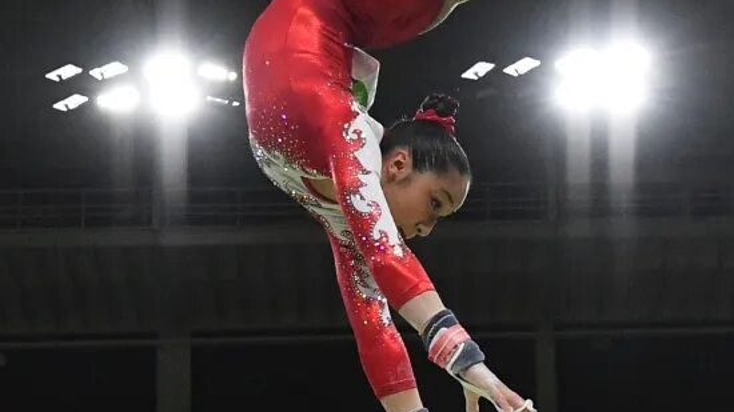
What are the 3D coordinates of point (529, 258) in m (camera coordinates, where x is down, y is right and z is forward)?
(0.51, 1.60, 17.49)

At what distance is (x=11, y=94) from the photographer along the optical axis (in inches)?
671

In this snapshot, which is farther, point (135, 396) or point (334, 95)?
point (135, 396)

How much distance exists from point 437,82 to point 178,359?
4.21 meters

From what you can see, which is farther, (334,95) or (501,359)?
(501,359)

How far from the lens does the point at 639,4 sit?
50.2ft

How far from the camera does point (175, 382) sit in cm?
1834

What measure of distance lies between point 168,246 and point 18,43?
2.32m

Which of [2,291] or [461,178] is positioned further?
[2,291]

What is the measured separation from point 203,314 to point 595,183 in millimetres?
4362

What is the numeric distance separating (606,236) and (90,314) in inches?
213

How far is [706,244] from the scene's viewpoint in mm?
16993

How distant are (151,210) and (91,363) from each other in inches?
108

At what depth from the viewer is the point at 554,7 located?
50.4 ft

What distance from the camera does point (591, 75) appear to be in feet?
51.3

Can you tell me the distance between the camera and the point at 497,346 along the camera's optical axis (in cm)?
1866

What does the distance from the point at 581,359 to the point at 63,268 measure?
560cm

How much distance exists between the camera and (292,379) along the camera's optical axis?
1896 centimetres

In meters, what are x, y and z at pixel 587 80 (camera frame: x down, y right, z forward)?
(-1.10, 1.94, 15.64)

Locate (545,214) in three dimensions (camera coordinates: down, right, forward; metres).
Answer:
(0.08, 1.73, 17.27)

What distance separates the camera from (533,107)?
1675 centimetres
